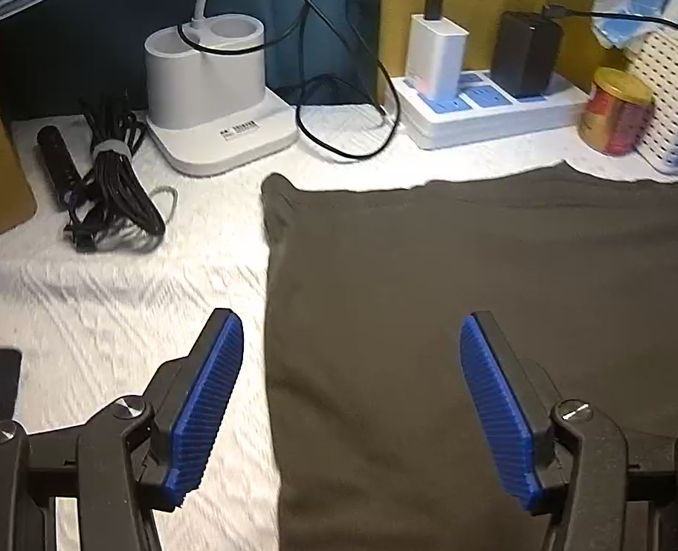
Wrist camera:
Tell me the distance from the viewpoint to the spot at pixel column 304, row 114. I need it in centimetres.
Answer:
34.1 centimetres
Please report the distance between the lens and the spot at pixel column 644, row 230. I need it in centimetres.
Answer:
26.7 centimetres
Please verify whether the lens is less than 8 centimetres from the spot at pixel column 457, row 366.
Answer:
no
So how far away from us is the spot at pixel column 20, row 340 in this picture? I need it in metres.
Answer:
0.195 metres
